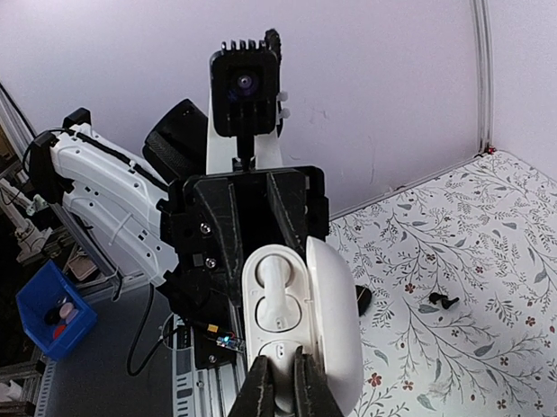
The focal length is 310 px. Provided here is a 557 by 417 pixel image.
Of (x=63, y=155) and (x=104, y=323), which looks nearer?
(x=63, y=155)

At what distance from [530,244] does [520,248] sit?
2.5 cm

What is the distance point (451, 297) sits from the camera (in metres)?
0.411

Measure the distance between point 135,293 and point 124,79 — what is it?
45.8 centimetres

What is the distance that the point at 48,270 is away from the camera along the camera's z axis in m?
0.632

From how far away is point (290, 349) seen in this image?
8.7 centimetres

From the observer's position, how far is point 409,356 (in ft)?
1.194

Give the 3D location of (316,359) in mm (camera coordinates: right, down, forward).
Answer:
(11, 45, 85)

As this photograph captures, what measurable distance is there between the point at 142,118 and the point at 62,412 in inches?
23.72

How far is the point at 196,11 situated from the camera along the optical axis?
17.36 inches

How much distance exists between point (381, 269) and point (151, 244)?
0.371 meters

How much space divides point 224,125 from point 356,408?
0.371 meters

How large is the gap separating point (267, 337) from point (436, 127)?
731 mm

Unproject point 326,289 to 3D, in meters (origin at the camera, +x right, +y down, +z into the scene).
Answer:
(0.014, 0.024, 0.089)

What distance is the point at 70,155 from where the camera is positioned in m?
0.301

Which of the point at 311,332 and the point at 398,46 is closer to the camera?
the point at 311,332

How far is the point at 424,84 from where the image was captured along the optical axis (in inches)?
23.59

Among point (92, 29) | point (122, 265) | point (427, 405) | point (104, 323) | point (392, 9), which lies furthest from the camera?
point (122, 265)

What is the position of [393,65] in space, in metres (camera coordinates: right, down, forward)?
(0.240, -0.300, 0.563)

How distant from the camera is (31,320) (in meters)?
0.533

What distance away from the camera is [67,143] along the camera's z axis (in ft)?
0.999

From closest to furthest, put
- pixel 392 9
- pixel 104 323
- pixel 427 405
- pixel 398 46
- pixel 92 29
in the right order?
pixel 427 405, pixel 92 29, pixel 392 9, pixel 398 46, pixel 104 323

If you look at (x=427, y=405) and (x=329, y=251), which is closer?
(x=329, y=251)
